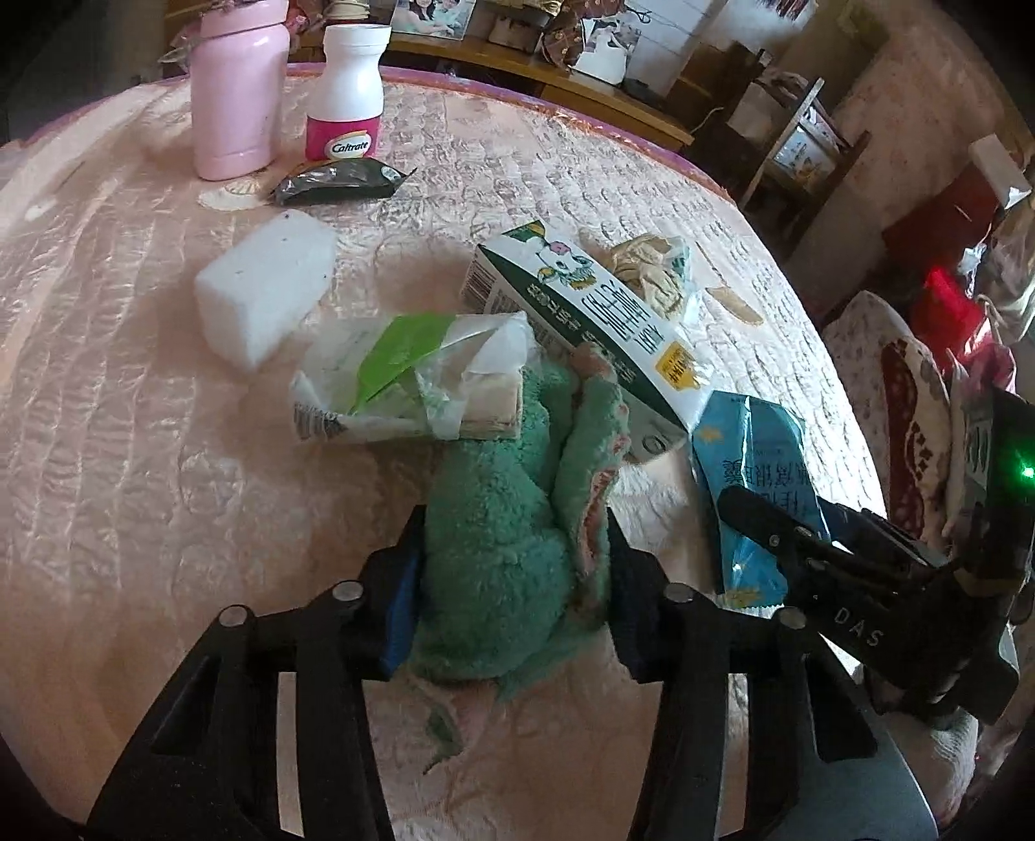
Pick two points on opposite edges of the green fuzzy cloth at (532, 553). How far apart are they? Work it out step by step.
Actual size ~ 4.5 cm
Endpoints: (425, 539), (608, 564)
Apparent size = sqrt((608 - 425)**2 + (564 - 539)**2) = 185 px
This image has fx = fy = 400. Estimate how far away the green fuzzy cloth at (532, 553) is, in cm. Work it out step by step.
Depth = focal length * actual size / apparent size = 400 * 4.5 / 185 = 9.7 cm
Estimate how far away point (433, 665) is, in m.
0.08
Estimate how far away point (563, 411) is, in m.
0.12
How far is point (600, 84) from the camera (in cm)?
98.3
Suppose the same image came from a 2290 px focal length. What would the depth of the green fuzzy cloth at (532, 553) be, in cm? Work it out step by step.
Depth = focal length * actual size / apparent size = 2290 * 4.5 / 185 = 55.7 cm
